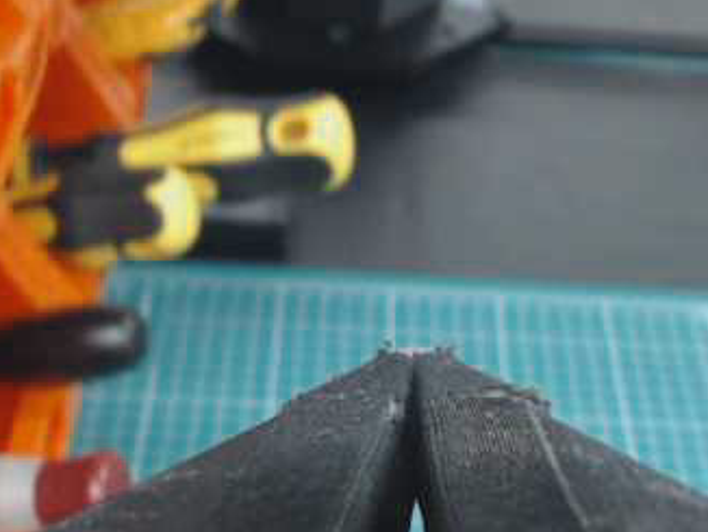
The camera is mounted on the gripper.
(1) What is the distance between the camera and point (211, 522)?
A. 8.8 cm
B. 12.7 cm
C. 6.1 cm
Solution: A.
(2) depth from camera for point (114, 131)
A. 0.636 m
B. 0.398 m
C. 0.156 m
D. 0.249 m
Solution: B.
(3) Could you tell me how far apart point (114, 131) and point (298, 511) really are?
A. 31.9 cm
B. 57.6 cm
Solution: A.
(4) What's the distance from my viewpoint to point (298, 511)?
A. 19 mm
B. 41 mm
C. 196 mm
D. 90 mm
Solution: D.
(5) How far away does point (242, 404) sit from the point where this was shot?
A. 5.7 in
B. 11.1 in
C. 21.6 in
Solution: C.
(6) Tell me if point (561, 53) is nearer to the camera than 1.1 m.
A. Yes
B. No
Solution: A.
